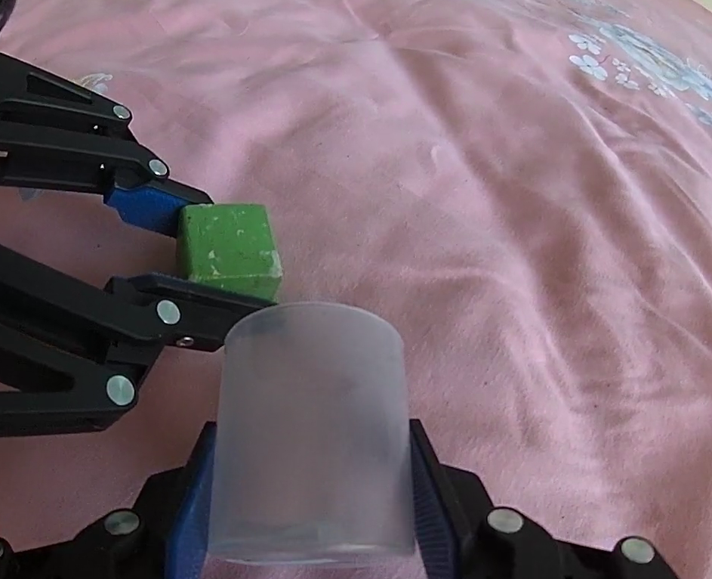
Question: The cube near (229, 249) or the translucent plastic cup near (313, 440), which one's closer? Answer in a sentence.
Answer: Of the translucent plastic cup near (313, 440) and the cube near (229, 249), the lower depth value goes to the translucent plastic cup.

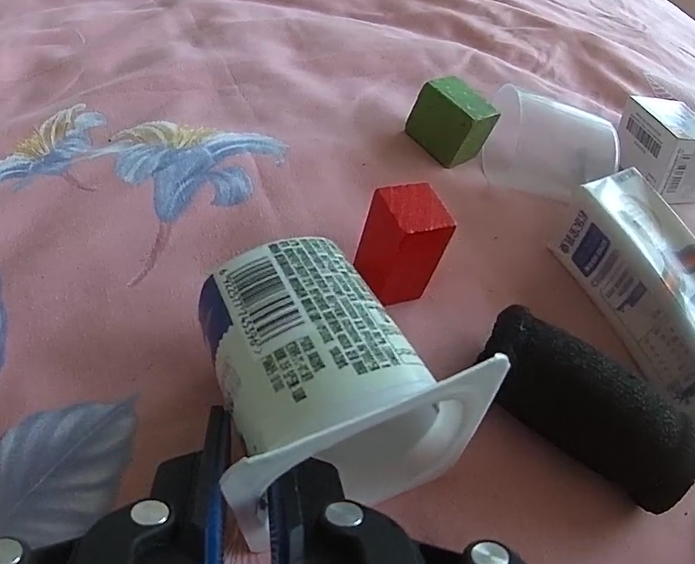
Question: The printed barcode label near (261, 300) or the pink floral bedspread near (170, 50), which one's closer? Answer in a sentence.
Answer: Of the pink floral bedspread near (170, 50) and the printed barcode label near (261, 300), the lower depth value goes to the printed barcode label.

